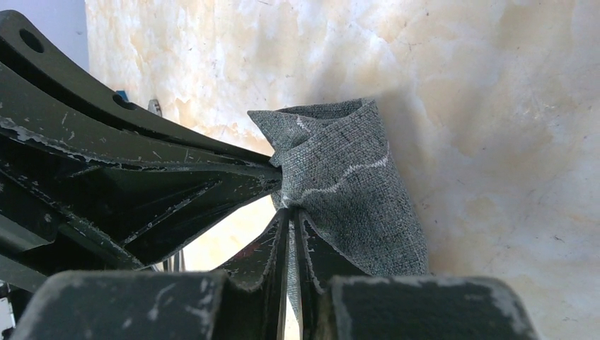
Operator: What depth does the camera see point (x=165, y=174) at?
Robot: approximately 124 mm
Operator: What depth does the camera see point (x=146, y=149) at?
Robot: approximately 113 mm
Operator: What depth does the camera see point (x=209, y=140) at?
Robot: approximately 139 mm
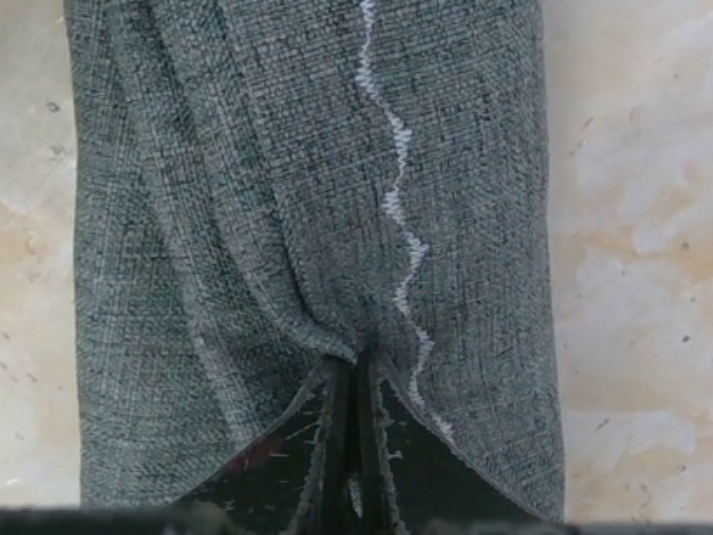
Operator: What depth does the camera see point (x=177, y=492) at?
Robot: approximately 164 mm
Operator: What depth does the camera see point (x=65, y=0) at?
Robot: approximately 137 mm
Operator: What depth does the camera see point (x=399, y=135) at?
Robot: approximately 132 mm
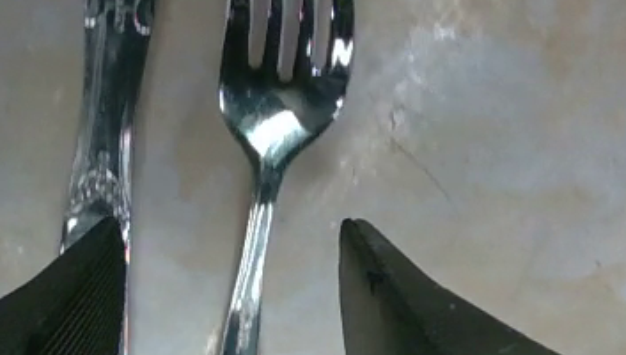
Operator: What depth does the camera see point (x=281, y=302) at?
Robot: approximately 179 mm
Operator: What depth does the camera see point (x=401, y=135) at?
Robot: approximately 159 mm
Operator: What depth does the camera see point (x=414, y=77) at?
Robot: approximately 152 mm
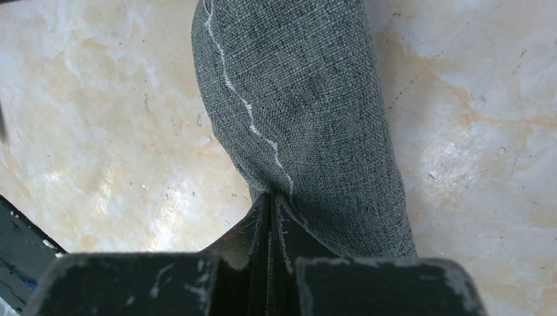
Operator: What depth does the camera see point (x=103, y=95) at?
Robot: approximately 184 mm
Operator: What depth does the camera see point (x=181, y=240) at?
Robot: approximately 192 mm
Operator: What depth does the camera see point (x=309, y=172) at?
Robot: approximately 121 mm
